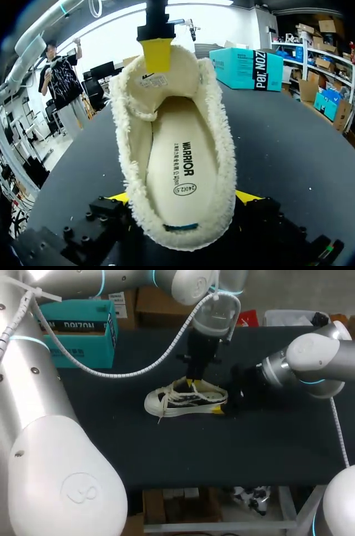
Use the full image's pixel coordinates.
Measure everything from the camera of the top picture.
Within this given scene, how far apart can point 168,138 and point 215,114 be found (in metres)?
0.07

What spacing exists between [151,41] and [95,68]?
3052 millimetres

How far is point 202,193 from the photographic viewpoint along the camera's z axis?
8.0cm

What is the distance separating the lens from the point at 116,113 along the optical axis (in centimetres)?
9.3

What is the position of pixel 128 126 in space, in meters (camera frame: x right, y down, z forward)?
(-0.036, -0.006, 0.092)

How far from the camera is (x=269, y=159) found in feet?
0.41

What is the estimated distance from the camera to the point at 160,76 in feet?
0.40

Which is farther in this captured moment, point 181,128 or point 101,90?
point 101,90

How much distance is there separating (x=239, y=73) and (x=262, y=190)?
38.1cm

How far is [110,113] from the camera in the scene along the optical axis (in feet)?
1.14

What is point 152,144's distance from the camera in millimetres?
138

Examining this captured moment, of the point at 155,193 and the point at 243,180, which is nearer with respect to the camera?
the point at 155,193

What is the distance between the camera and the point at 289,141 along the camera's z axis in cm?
14.4

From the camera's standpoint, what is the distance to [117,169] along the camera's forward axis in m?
0.15

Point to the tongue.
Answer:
[153, 86]

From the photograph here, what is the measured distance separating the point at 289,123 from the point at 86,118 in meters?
2.09

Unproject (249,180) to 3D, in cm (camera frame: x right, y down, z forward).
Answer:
(7.2, 4.7, 10.9)

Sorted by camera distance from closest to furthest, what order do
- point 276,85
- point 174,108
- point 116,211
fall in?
point 116,211 < point 174,108 < point 276,85
